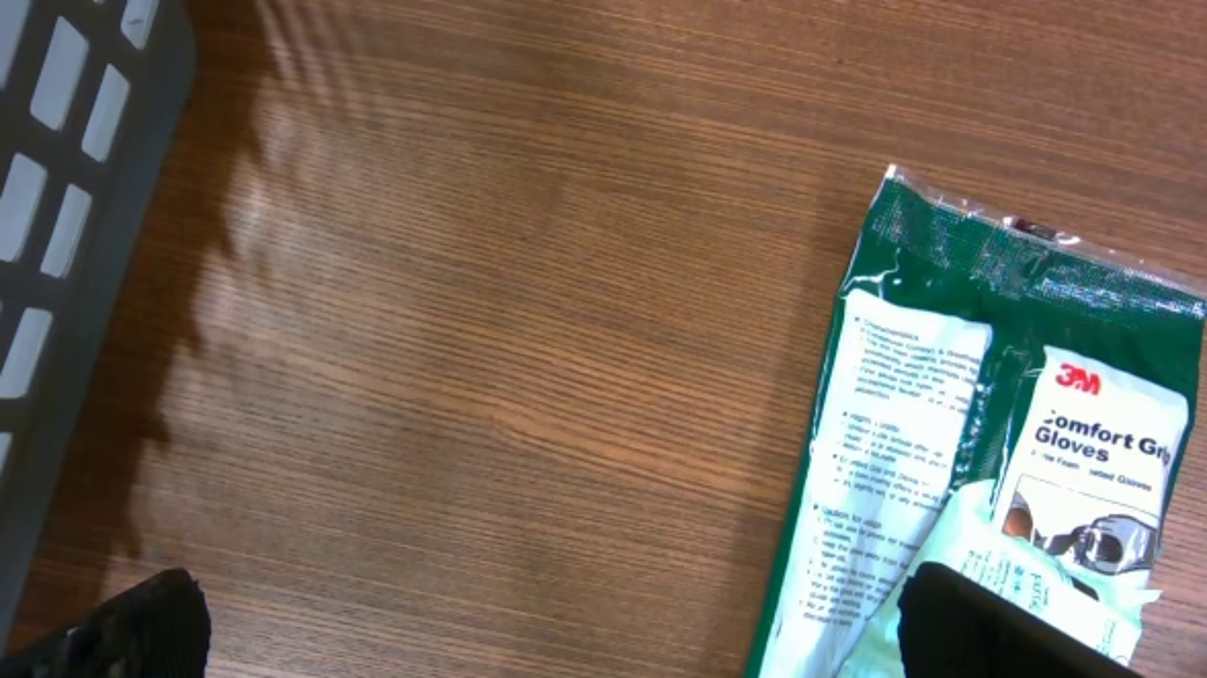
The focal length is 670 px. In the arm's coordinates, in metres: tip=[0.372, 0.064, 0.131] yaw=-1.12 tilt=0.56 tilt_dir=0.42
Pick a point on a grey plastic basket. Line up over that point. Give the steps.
Grey plastic basket: pixel (42, 80)
Going straight down, the gripper lands at: (545, 505)
Gap right in the picture ≈ -0.126 m
Gap up in the picture ≈ 0.111 m
Picture right, in the arm's axes = (cos(yaw), sin(yaw)) = (cos(-1.12), sin(-1.12)) = (0.436, -0.900)
Picture up, in the arm's axes = (-sin(yaw), cos(yaw)) = (0.900, 0.436)
Move = gap right * picture right + gap up * picture up = -0.126 * (0.436, -0.900) + 0.111 * (0.900, 0.436) = (0.045, 0.162) m
New position = tip + move = (0.372, 0.064) + (0.045, 0.162) = (0.417, 0.226) m
Distance to move = sqrt(0.045^2 + 0.162^2) = 0.168 m
Already lined up (within 0.02 m)? 0.168 >= 0.02, so no
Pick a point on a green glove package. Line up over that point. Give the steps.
Green glove package: pixel (1011, 365)
Going straight down, the gripper lands at: (545, 505)
Gap right in the picture ≈ 0.165 m
Gap up in the picture ≈ 0.050 m
Picture right, in the arm's axes = (cos(yaw), sin(yaw)) = (cos(-1.12), sin(-1.12)) = (0.436, -0.900)
Picture up, in the arm's axes = (-sin(yaw), cos(yaw)) = (0.900, 0.436)
Move = gap right * picture right + gap up * picture up = 0.165 * (0.436, -0.900) + 0.050 * (0.900, 0.436) = (0.117, -0.127) m
New position = tip + move = (0.372, 0.064) + (0.117, -0.127) = (0.489, -0.063) m
Distance to move = sqrt(0.117^2 + (-0.127)^2) = 0.173 m
Already lined up (within 0.02 m)? 0.173 >= 0.02, so no
